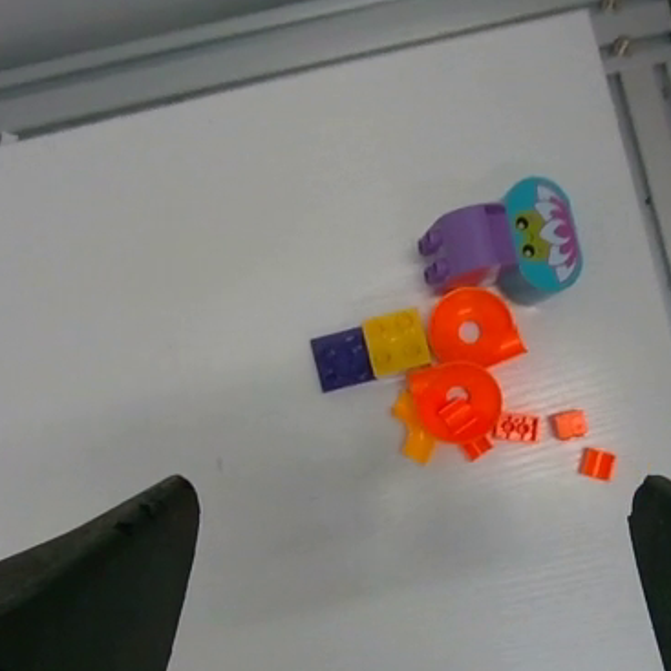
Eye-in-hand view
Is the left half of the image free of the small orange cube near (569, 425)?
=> yes
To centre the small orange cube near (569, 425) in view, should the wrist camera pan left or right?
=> right
